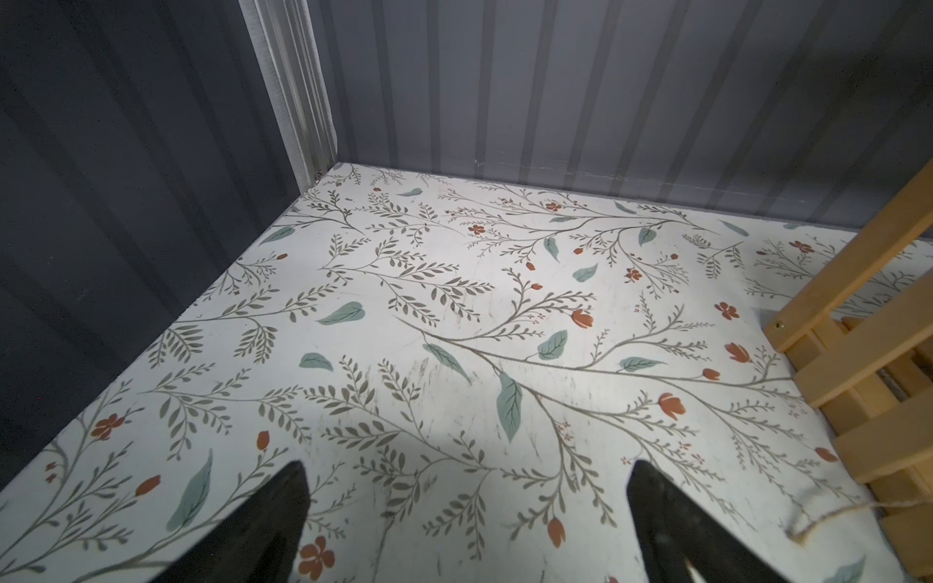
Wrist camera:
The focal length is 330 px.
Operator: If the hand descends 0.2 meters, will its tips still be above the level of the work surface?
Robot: No.
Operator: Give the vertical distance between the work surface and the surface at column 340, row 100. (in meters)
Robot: 0.05
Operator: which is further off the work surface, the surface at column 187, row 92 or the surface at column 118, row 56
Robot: surface at column 118, row 56
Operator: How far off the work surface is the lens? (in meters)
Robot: 0.18
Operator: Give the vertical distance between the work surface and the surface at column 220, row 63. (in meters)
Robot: 0.10
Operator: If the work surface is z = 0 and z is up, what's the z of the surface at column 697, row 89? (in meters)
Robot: 0.10
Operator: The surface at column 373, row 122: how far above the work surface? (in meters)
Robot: 0.03
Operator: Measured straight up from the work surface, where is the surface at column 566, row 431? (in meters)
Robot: 0.00
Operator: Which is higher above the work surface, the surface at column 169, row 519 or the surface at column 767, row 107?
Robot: surface at column 767, row 107
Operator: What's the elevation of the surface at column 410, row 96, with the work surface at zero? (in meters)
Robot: 0.06
